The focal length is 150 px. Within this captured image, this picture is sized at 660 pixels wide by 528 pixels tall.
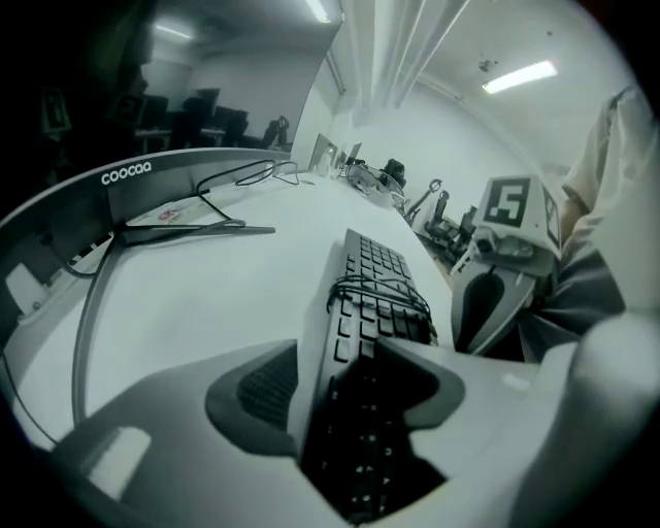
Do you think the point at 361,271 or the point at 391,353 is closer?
the point at 391,353

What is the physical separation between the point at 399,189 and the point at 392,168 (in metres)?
1.40

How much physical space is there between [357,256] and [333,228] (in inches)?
5.84

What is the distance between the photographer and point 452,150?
1.98m

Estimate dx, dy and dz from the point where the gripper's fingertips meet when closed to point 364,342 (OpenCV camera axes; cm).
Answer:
(2.0, 1.9, 2.3)

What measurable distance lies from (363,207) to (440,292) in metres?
0.45

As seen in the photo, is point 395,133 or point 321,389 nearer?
point 321,389

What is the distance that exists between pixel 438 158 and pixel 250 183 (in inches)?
124.39

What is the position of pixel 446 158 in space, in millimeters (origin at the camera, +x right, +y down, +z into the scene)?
(1985, -1879, 2077)

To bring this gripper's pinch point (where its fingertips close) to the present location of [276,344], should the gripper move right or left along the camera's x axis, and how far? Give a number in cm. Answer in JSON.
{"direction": "left", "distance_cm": 4.0}

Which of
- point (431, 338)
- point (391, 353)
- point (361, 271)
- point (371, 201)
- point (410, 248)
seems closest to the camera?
point (391, 353)

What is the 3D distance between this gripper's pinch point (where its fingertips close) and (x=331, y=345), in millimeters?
15

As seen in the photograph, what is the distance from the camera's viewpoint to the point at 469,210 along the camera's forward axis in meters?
2.27

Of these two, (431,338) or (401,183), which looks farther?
(401,183)

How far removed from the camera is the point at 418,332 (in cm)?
13.1

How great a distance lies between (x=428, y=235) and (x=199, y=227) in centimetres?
338.2

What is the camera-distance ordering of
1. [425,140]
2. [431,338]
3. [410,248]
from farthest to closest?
[425,140] > [410,248] > [431,338]

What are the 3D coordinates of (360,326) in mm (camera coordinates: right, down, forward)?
(25, 60, 142)

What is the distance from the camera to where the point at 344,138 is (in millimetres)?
1931

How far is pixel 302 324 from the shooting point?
0.484 feet

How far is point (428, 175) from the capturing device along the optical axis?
89.90 inches

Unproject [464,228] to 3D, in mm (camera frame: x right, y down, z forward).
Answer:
(2406, -658, 2329)

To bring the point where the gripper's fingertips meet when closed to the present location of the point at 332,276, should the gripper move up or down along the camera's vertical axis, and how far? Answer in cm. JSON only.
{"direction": "up", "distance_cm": 3.5}

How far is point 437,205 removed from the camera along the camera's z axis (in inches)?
94.83

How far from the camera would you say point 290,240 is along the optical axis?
0.830 feet

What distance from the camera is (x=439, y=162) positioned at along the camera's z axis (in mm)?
2139

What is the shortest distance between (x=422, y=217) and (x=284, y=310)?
320.3cm
